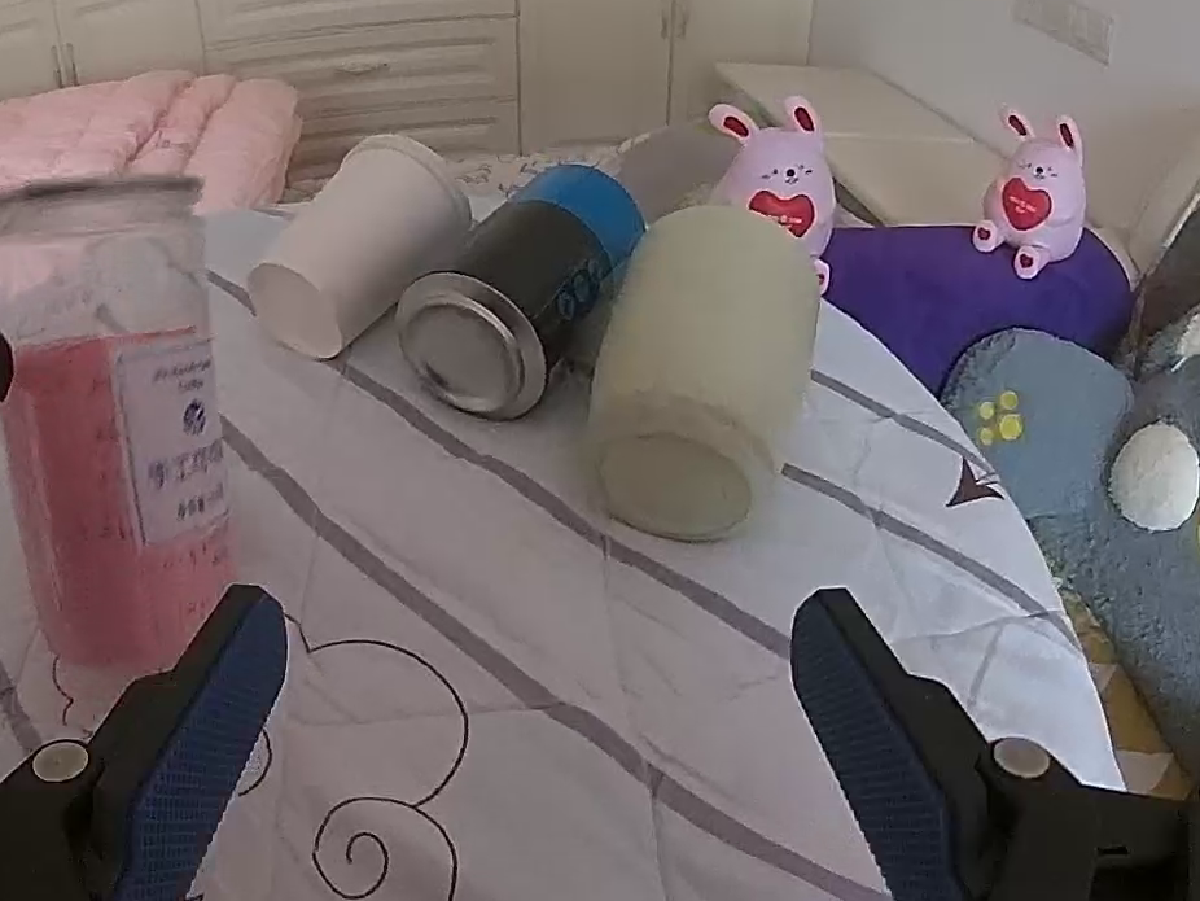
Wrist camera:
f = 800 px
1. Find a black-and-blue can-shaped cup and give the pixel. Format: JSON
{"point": [531, 296]}
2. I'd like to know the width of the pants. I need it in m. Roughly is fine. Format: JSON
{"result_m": null}
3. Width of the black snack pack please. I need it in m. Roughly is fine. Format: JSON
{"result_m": null}
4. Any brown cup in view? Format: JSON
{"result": false}
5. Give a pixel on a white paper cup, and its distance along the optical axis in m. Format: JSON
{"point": [363, 244], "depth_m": 0.33}
